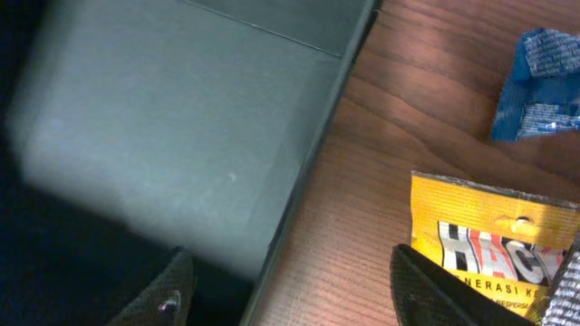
> Please report the distance between the fingertips and the small blue packet at (538, 111). Use inches. Tell me briefly.
About 6.0 inches.
> my fingertips and the yellow packet at (494, 232): how far apart, in inches? Tell me briefly.
It measures 4.4 inches.
